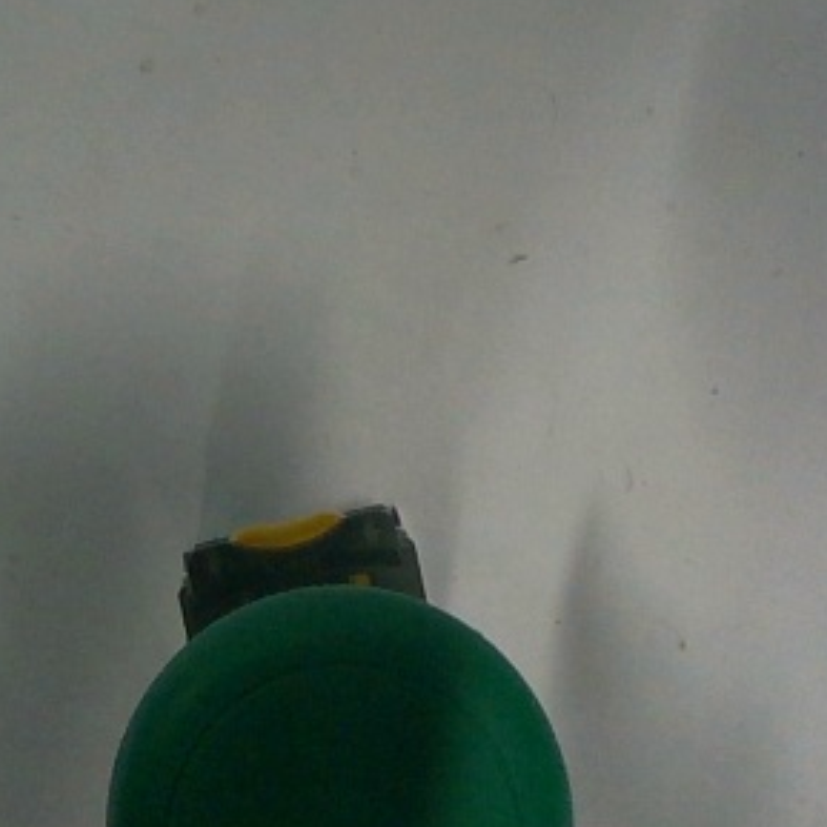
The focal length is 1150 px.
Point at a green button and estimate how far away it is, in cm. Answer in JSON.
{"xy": [339, 782], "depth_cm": 8.8}
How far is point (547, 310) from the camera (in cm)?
17.4
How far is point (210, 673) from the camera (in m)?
0.09
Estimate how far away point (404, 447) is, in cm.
17.1
